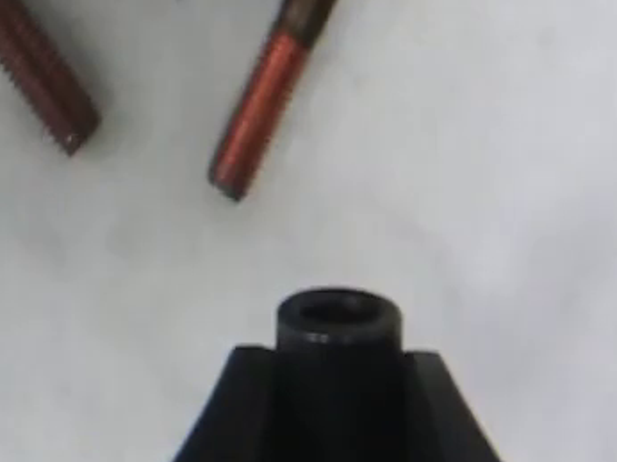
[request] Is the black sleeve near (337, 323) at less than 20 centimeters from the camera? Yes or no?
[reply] Yes.
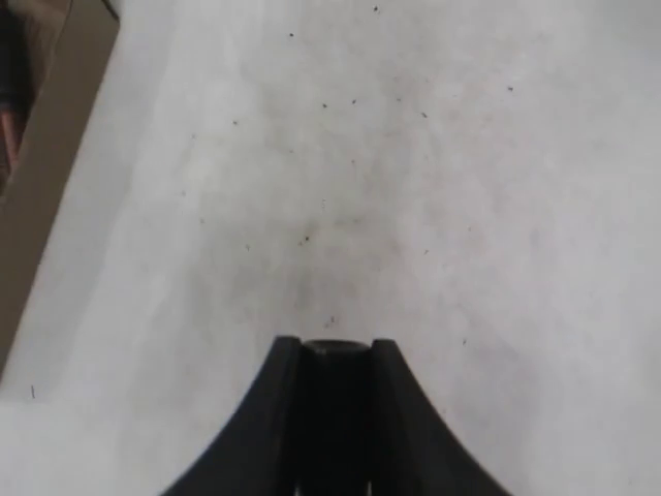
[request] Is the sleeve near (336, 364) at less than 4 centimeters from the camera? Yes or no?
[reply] No.
